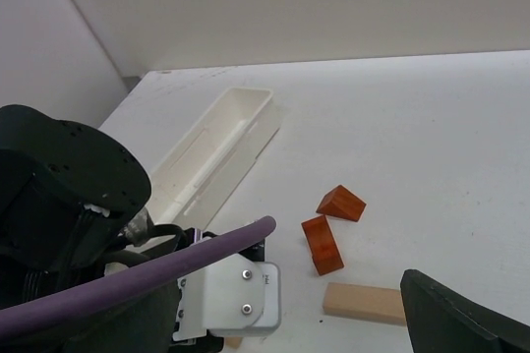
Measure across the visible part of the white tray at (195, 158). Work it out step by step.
Real size ≈ 10.9 cm
Edges: (185, 136), (242, 178)
Size in pixels = √((242 - 185)² + (178 - 136)²) = 71 px
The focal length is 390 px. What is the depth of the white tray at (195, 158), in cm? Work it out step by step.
Depth = focal length × real size / size in pixels = 390 × 10.9 / 71 = 59.9 cm
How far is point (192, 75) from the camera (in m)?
0.814
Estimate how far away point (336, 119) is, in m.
0.592
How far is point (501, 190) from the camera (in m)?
0.435
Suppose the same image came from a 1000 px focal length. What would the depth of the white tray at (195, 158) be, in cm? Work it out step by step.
Depth = focal length × real size / size in pixels = 1000 × 10.9 / 71 = 153.5 cm
